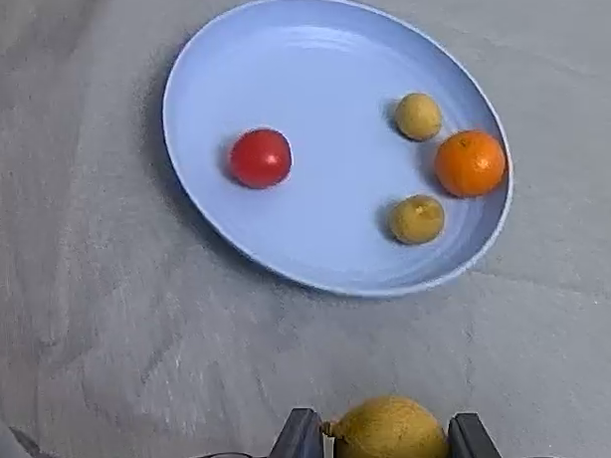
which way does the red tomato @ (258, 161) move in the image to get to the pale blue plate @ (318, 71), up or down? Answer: up
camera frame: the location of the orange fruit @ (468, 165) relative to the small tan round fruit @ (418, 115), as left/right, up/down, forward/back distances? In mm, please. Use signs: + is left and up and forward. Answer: [-26, -30, -17]
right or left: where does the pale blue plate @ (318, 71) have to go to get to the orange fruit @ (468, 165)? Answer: right
